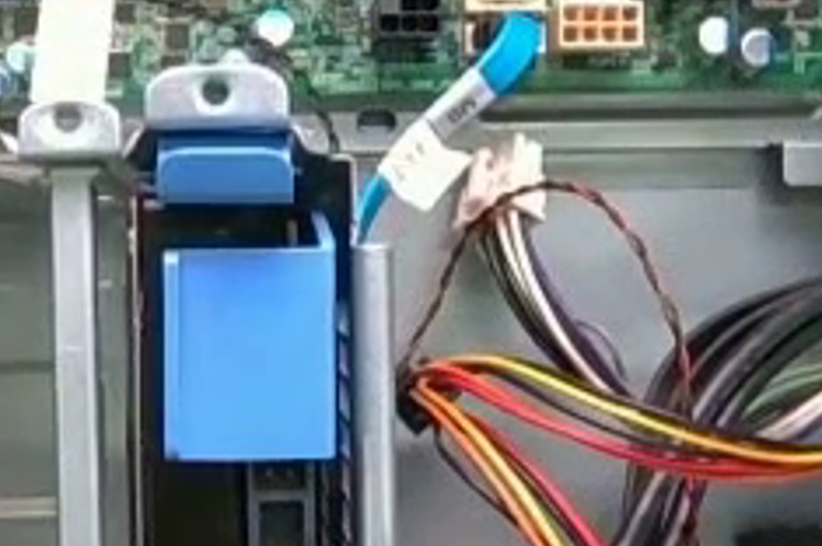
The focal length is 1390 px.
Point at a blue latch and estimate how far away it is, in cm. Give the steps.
Pixel: (250, 316)
Opposite edges: (248, 250), (248, 460)
Apparent size = 460 − 250 = 210 px
Actual size ≈ 2.6 cm
Distance = focal length × actual size ÷ apparent size = 1390 × 2.6 ÷ 210 = 17.2 cm
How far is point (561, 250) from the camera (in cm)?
32.0
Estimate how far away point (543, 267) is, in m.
0.320
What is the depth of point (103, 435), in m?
0.176
